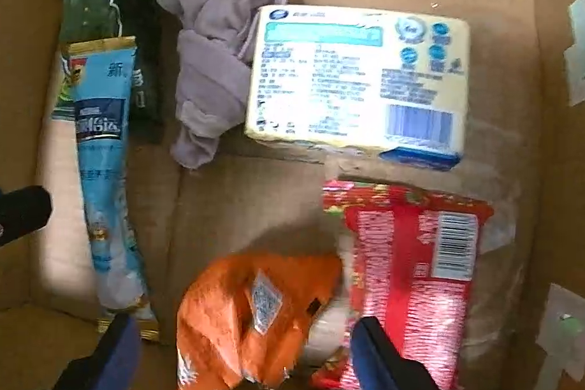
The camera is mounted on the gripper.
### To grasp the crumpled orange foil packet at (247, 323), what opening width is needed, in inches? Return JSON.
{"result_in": 2.5}

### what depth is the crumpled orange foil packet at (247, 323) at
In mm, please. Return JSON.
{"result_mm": 161}

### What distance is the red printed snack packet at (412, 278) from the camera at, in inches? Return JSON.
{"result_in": 6.3}

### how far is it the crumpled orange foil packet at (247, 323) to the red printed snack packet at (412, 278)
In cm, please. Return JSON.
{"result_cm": 7.5}

